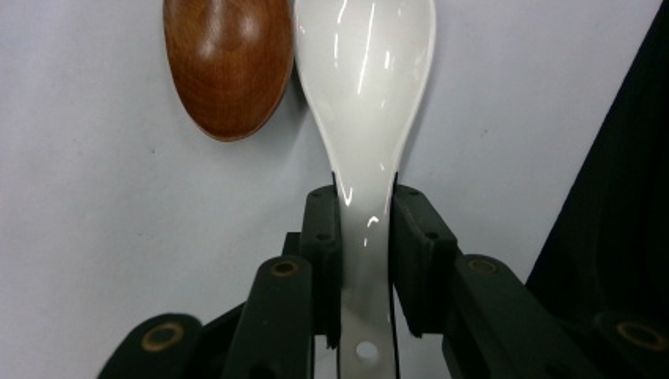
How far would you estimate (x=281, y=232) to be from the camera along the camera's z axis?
0.386 feet

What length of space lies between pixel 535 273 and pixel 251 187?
10.2 centimetres

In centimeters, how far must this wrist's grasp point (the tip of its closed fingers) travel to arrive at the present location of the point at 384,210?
2.4

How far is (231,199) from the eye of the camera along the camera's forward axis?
11.7cm

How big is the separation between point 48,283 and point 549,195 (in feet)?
0.581

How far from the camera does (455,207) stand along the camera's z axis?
11.6cm

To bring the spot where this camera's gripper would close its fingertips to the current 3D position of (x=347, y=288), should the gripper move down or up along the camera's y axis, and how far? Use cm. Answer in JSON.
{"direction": "down", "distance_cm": 1.7}

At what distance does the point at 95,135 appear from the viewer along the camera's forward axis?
117 millimetres

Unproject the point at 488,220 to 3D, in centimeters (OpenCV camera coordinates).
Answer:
(5.2, 1.0, 11.6)

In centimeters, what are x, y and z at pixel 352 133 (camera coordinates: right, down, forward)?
(0.5, -1.5, 9.0)

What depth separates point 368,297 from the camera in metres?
0.086

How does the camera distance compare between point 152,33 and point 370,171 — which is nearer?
point 370,171

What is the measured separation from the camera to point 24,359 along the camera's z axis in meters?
0.122

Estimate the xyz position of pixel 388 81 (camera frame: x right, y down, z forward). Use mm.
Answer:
(14, -29, 90)

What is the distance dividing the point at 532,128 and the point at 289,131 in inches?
3.22

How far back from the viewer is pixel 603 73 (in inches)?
4.45

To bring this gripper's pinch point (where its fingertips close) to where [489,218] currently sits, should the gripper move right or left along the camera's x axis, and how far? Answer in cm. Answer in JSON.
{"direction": "right", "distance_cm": 4.3}

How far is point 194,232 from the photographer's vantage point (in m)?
0.118

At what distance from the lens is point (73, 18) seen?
0.380ft

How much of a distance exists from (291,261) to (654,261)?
125 mm

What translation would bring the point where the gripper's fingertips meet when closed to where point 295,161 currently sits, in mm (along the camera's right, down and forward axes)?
(-23, -17, 3)

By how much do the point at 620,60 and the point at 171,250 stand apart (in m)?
0.165

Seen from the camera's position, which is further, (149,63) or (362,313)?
(149,63)
